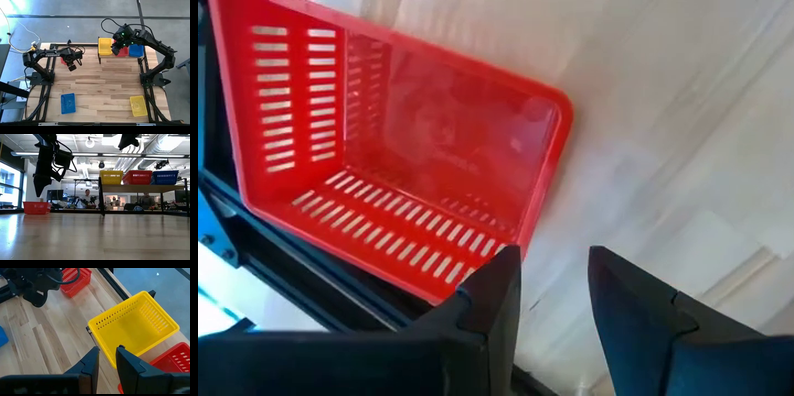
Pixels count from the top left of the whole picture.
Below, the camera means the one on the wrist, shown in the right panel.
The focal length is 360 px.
Query: Does the red basket at pixel (393,165) lie closer than 200 mm to the tips of the claw?
Result: Yes.
